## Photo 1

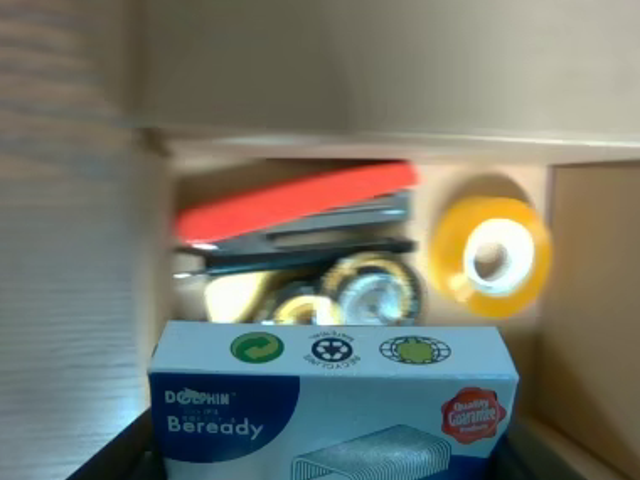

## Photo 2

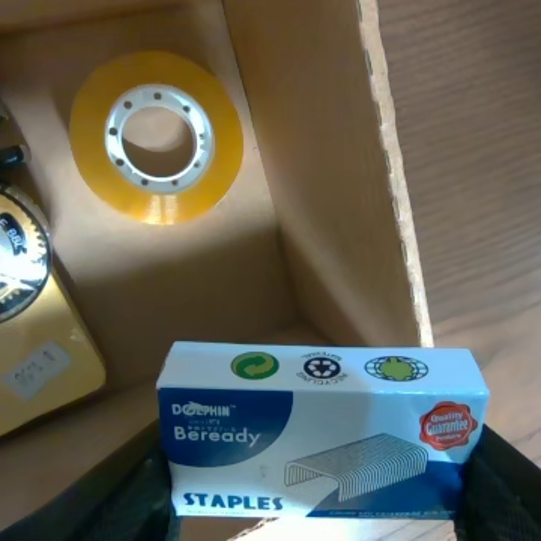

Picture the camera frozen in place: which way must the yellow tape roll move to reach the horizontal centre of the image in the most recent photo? Right
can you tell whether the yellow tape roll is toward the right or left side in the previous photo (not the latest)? Right
